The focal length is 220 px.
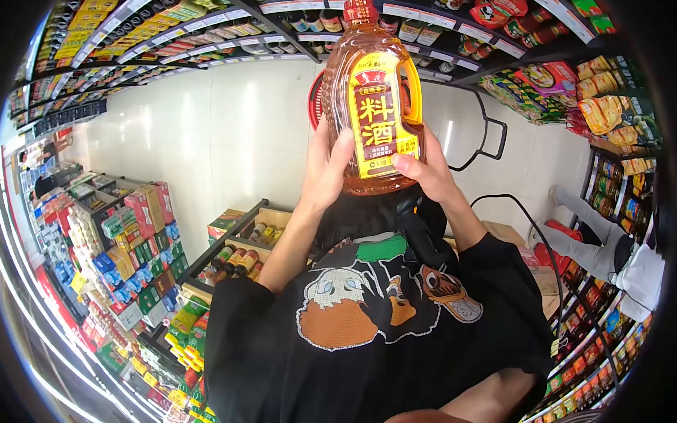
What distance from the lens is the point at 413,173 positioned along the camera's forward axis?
0.232 metres

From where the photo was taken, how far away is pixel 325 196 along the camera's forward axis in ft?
0.860

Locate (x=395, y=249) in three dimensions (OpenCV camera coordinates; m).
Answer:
(0.079, 0.053, 0.300)

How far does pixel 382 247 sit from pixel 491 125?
1.214 m

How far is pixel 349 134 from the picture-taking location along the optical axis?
20.3 centimetres

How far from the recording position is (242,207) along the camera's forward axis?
153.4cm

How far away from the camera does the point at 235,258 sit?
0.942m

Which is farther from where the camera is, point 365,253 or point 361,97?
point 365,253

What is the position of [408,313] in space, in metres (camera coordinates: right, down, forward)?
(0.079, 0.114, 0.220)

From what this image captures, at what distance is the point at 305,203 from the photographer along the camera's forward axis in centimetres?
29.5

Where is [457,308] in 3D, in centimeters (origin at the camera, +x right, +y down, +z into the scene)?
(14.6, 11.9, 22.6)

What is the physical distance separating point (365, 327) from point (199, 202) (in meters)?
1.745

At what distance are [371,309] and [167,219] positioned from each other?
2.023 meters

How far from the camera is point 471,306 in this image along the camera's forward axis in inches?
9.34

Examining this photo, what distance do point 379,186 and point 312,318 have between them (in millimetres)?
180

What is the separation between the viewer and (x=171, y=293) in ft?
5.215

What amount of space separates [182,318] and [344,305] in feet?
2.450

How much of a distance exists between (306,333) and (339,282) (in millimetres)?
78

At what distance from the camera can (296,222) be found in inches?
12.18
